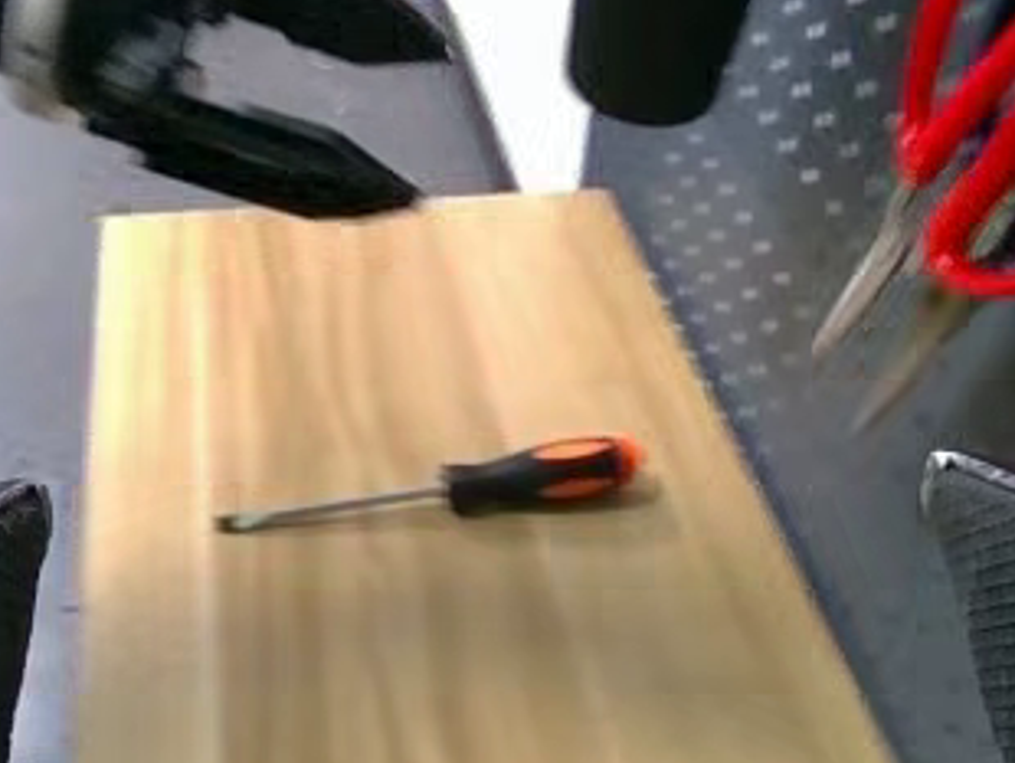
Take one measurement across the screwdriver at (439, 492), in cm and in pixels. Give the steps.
Real span ≈ 18.2 cm
Edge pixels: (221, 529), (641, 459)
Span in the image = √((641 − 221)² + (529 − 459)²) = 426 px
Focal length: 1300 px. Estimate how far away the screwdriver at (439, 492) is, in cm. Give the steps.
Depth = focal length × real span ÷ span in the image = 1300 × 18.2 ÷ 426 = 55.5 cm
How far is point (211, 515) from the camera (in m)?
0.549
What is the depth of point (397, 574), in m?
0.525
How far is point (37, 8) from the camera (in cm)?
34.4
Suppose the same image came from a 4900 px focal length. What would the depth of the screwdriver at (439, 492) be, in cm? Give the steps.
Depth = focal length × real span ÷ span in the image = 4900 × 18.2 ÷ 426 = 209.3 cm
